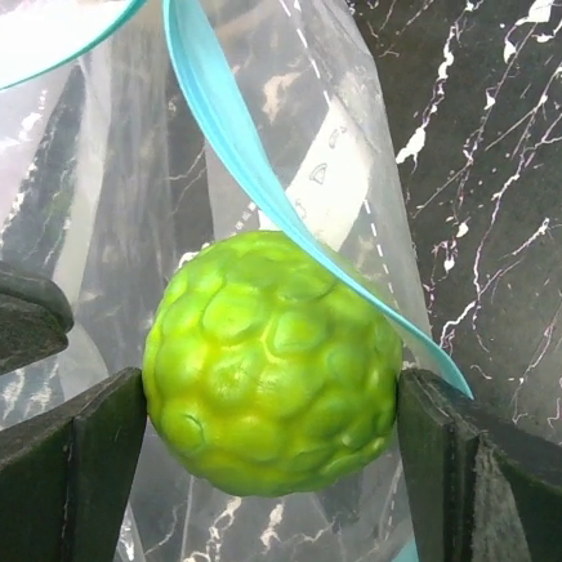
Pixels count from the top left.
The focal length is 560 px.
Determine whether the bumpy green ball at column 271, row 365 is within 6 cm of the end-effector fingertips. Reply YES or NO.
YES
